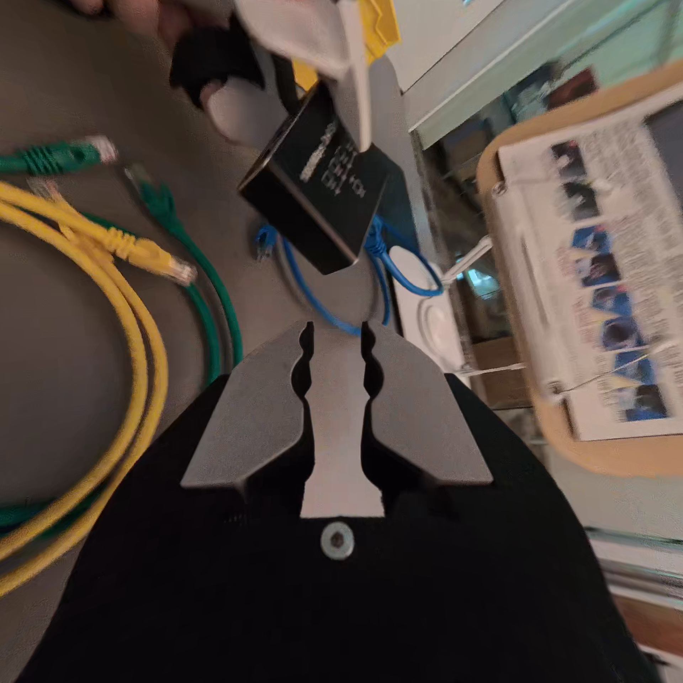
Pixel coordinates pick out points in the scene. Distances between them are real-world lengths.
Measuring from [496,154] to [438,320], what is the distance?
20.3 cm

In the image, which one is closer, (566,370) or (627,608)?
(566,370)

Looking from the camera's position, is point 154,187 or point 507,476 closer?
point 507,476

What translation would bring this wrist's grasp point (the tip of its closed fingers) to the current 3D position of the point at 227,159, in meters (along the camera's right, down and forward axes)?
(-0.087, -0.134, 0.077)

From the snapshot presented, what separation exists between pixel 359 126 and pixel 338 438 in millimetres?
212

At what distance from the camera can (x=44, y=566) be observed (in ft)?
0.344

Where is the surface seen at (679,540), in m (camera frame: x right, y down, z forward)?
(3.090, 1.817, 2.616)

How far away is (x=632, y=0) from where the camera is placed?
247.8cm

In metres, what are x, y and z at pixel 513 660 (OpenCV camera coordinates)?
(0.023, 0.043, 0.038)

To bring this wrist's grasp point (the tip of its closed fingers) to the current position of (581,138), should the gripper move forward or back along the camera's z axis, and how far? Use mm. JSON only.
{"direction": "forward", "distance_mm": 121}

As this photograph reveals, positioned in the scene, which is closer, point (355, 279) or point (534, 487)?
point (534, 487)

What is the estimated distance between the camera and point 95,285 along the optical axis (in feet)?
0.475

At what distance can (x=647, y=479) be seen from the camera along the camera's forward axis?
2.964 meters

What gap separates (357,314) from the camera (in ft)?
0.983

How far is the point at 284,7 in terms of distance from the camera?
0.116 metres

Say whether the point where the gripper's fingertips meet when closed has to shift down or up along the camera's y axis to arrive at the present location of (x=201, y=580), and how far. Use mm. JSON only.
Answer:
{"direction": "down", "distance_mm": 45}

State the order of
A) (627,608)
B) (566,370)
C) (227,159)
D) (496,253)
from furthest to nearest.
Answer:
(627,608) > (496,253) > (566,370) > (227,159)

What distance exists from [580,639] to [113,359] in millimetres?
183

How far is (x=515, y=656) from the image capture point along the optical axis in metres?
0.039

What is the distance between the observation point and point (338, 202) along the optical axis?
145 millimetres

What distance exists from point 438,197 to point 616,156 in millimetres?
3258

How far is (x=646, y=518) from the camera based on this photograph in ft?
9.236

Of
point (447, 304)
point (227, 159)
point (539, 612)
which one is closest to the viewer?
point (539, 612)

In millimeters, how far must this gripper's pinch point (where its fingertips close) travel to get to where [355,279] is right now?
178

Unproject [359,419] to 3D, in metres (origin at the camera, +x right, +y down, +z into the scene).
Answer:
(0.016, 0.072, 0.263)

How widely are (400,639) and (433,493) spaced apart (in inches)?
1.07

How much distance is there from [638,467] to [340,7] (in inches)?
13.97
